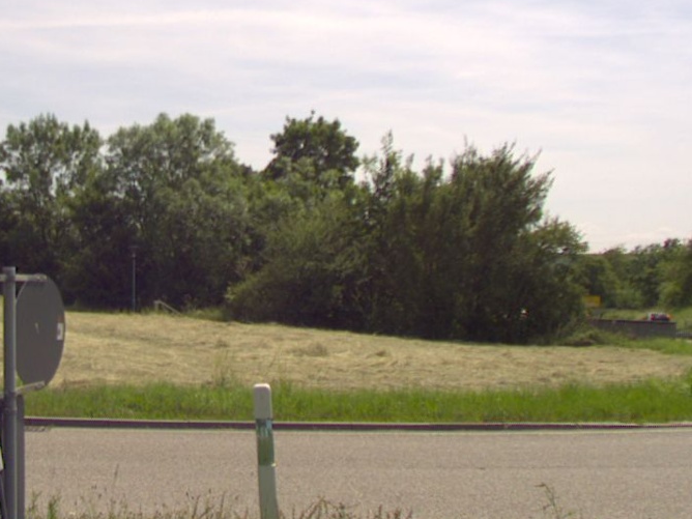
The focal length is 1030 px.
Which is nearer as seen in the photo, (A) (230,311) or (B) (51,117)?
(A) (230,311)

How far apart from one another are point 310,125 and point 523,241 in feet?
97.7

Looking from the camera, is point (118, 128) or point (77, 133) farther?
point (77, 133)

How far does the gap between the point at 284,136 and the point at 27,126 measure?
1830 centimetres

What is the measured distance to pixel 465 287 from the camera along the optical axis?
42385mm

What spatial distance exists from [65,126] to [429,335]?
2580cm

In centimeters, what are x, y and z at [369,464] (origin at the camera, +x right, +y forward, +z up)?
(20, 1019, -190)

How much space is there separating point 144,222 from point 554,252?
793 inches

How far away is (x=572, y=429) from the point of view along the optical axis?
14.0m

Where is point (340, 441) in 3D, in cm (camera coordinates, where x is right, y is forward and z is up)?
(-8, 1196, -200)

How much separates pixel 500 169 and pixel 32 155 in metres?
26.7

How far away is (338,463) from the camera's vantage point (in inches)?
408

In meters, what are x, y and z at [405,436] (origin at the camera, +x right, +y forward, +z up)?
(0.65, 12.59, -2.01)

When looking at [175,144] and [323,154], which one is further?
[323,154]

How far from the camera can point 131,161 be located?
50.8m

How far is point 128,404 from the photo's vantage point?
13.4 metres

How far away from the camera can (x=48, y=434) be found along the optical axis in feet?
38.7

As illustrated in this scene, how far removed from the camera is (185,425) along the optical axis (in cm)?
1259

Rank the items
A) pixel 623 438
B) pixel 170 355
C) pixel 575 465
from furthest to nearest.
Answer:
1. pixel 170 355
2. pixel 623 438
3. pixel 575 465

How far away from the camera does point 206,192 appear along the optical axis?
51.0 metres

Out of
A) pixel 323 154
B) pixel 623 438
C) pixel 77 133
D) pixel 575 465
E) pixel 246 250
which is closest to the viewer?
pixel 575 465

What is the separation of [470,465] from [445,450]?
3.69ft

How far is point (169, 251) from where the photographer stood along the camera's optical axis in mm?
49856
